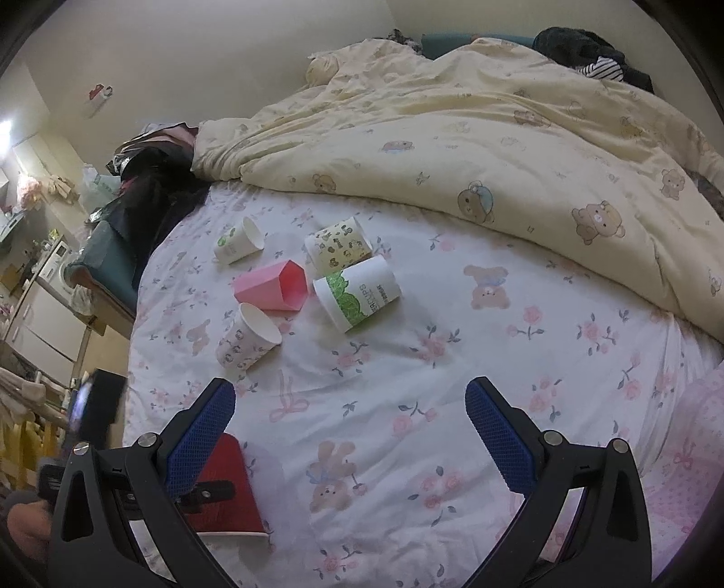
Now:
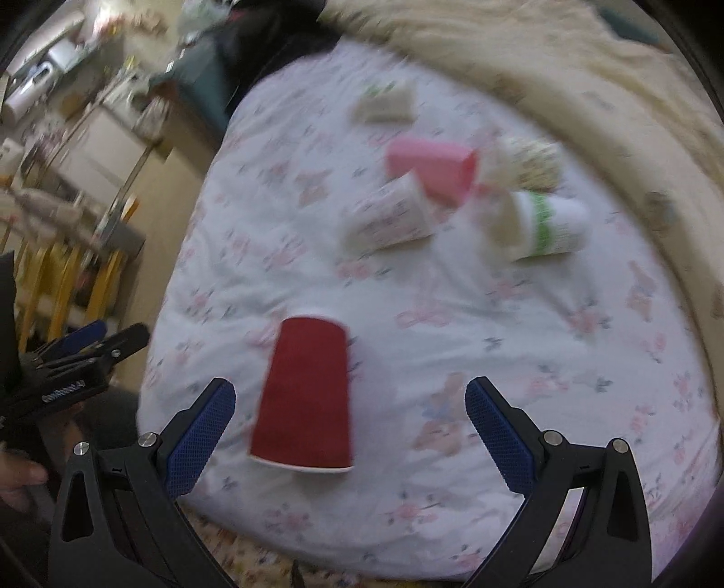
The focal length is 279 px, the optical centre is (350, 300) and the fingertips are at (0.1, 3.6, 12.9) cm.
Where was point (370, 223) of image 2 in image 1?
[226, 355]
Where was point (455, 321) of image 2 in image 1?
[313, 403]
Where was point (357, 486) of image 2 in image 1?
[284, 554]
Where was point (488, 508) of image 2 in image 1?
[404, 544]
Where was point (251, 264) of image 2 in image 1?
[172, 409]
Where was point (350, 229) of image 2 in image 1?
[221, 363]
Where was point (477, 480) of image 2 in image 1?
[377, 522]
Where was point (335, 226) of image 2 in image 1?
[216, 363]
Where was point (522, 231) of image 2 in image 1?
[327, 311]
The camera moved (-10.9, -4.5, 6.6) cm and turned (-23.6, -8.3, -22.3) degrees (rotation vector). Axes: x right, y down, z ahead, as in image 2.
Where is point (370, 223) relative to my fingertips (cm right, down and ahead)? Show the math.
In image 1: (226, 355)
Lens distortion: too large to triangulate
Depth ~ 24.6 cm
Right of the camera = (x - centre x) * depth / focal length = (370 - 350) * 24.6 / 279 = 1.8 cm
Down from the camera = (y - centre y) * depth / focal length = (223 - 300) * 24.6 / 279 = -6.8 cm
From the fingertips = (right, down, depth) - fingertips = (1.8, -6.8, 24.6) - (0.1, 3.6, 12.9) = (1.7, -10.4, 11.7) cm
Would the fingertips close on that exact spot? no
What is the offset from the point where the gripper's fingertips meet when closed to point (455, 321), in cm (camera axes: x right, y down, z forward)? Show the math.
In image 1: (313, 403)
Lens distortion: too large to triangulate
Depth ~ 24.1 cm
Right of the camera ~ 9.5 cm
Down from the camera ~ 2.0 cm
From the fingertips = (right, down, depth) - fingertips = (9.5, 2.0, 24.1) - (0.1, 3.6, 12.9) = (9.4, -1.6, 11.2) cm
Would the fingertips close on that exact spot? no
